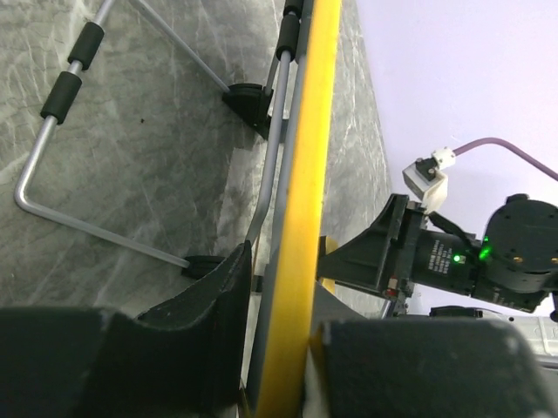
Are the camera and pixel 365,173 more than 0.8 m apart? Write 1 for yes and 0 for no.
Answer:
0
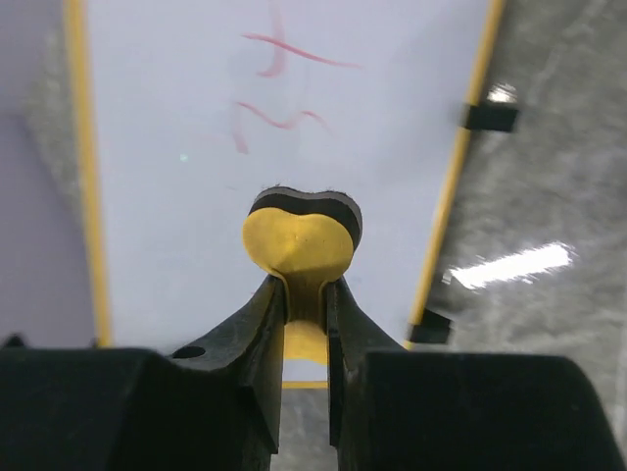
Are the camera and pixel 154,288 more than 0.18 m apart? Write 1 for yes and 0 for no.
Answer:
1
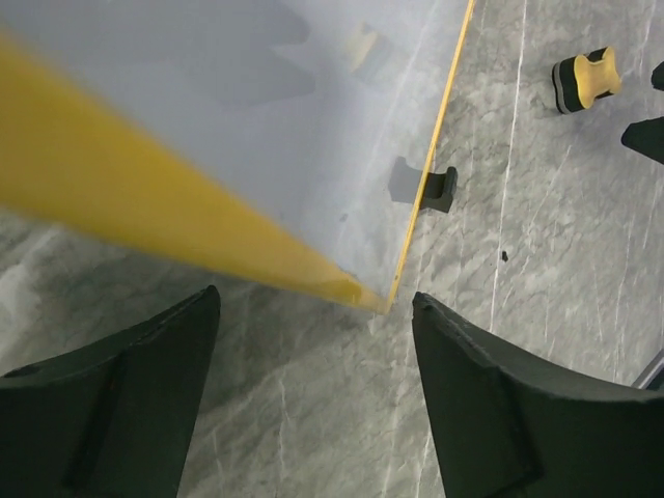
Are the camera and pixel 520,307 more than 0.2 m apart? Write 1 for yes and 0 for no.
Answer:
1
